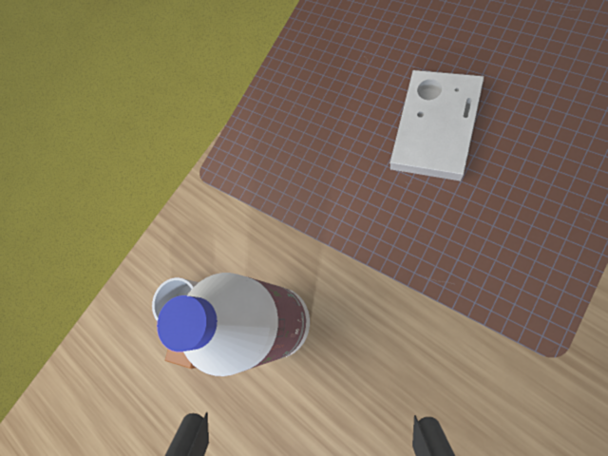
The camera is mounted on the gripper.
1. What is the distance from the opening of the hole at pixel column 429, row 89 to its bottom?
0.6 inches
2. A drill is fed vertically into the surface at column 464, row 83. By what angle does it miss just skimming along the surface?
90 deg
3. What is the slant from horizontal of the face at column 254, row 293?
59 deg
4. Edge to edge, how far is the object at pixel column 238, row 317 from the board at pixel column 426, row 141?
6.1 inches
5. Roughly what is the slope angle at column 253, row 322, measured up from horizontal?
58 deg
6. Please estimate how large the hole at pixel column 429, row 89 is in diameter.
0.9 inches
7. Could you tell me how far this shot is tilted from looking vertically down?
20 deg
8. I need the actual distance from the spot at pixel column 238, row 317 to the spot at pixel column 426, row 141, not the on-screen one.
9.5 inches
